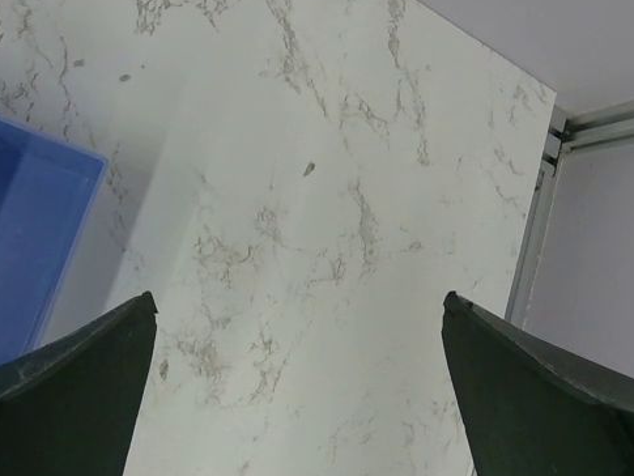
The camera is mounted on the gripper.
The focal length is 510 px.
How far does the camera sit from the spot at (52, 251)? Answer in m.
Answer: 0.304 m
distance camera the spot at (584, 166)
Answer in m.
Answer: 0.532 m
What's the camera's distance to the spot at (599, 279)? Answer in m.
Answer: 0.477 m
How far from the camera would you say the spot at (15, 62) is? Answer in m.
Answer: 0.301 m
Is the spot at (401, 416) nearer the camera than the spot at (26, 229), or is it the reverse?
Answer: the spot at (26, 229)
